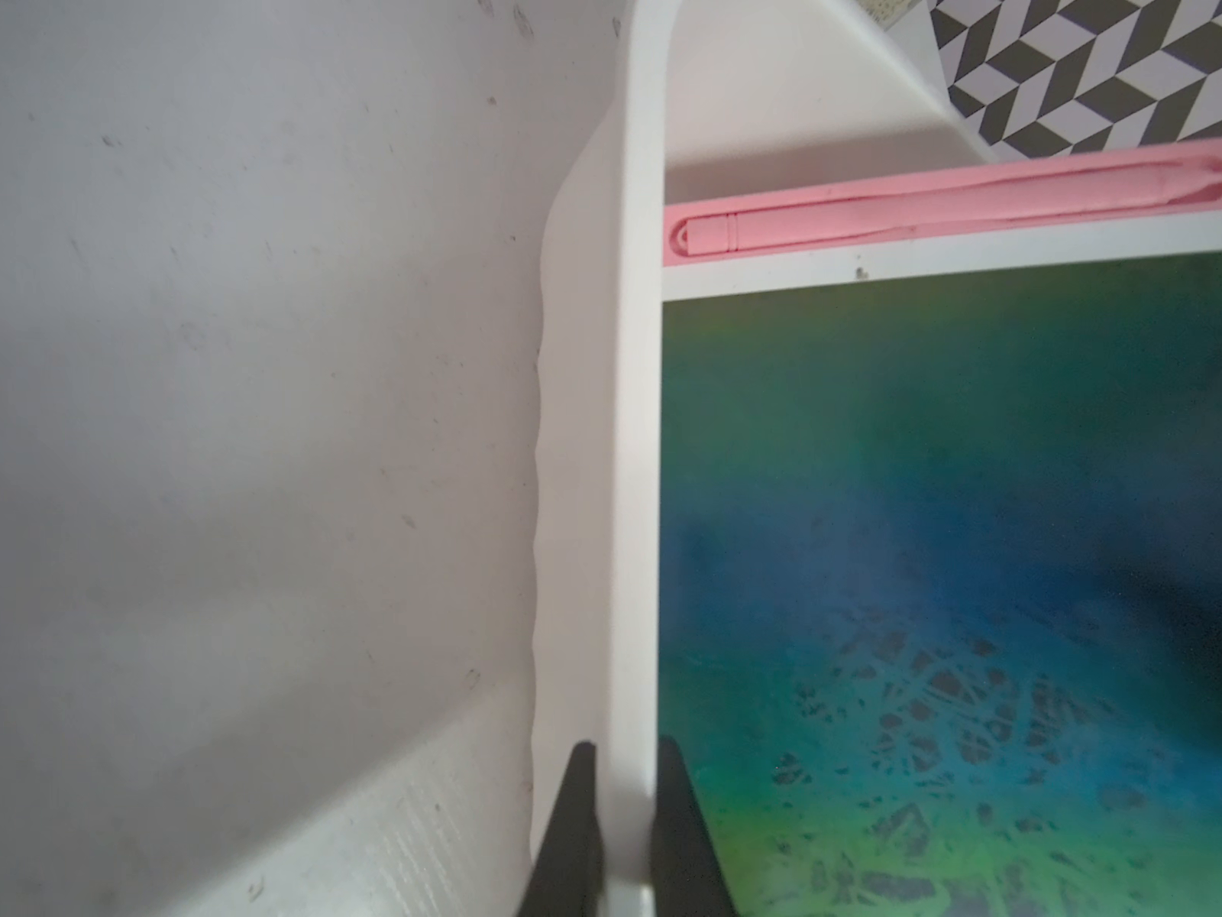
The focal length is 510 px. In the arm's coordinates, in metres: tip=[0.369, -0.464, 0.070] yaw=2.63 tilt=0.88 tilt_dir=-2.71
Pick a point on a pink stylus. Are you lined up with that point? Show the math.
Pink stylus: at (1111, 189)
Going straight down, the gripper lands at: (475, 720)
Error right in the image ≈ 0.081 m
Error up in the image ≈ 0.107 m
Image right, in the arm's axes = (cos(yaw), sin(yaw)) = (cos(2.63), sin(2.63)) = (-0.872, 0.490)
Image up, in the arm's axes = (-sin(yaw), cos(yaw)) = (-0.490, -0.872)
Move = error right × image right + error up × image up = 0.081 × (-0.872, 0.490) + 0.107 × (-0.490, -0.872) = (-0.123, -0.054) m
New position = tip + move = (0.369, -0.464) + (-0.123, -0.054) = (0.246, -0.518) m
Distance to move = √((-0.123)² + (-0.054)²) = 0.134 m
Lined up (within 0.02 m)? 0.134 ≥ 0.02, so no
